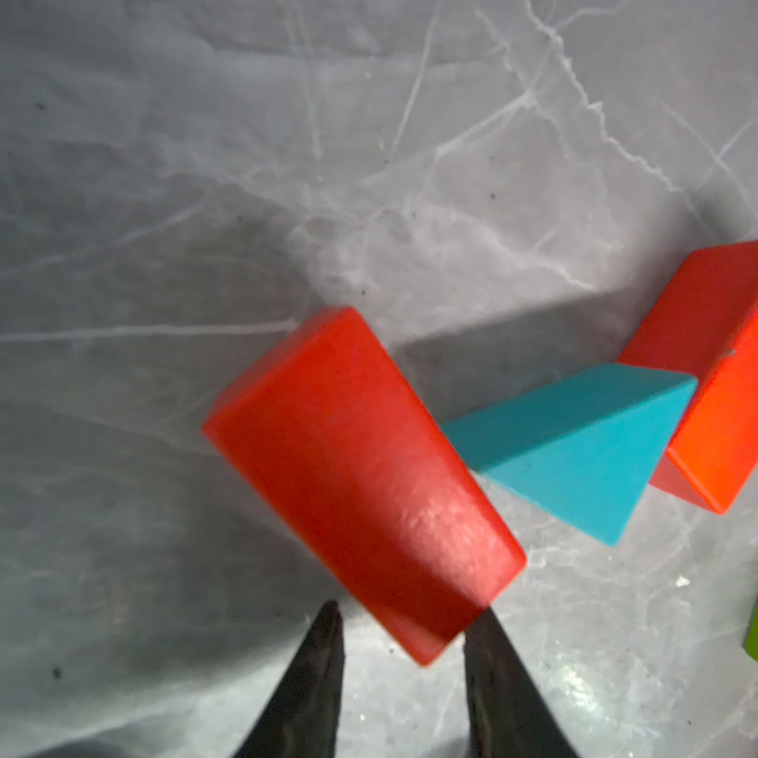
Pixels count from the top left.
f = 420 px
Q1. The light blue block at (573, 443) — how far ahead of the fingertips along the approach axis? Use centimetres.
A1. 0.7 cm

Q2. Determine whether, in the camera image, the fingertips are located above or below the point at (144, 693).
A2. above

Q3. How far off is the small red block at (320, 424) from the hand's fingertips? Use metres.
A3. 0.054 m

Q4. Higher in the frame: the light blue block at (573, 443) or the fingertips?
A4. the light blue block at (573, 443)

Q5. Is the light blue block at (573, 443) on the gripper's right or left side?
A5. right

